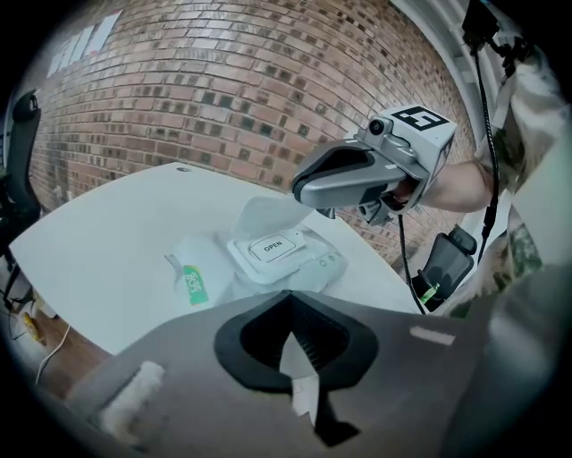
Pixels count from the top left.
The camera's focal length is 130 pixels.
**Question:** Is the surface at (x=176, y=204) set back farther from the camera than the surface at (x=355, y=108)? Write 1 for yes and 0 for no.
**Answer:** 0

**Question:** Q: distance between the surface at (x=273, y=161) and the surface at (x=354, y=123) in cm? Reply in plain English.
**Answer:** The distance separating the surface at (x=273, y=161) and the surface at (x=354, y=123) is roughly 41 centimetres.

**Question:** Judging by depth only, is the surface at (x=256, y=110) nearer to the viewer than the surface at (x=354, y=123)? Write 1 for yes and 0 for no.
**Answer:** 1

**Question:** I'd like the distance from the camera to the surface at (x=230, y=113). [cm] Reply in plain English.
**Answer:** Seen from the camera, the surface at (x=230, y=113) lies at a depth of 40 centimetres.

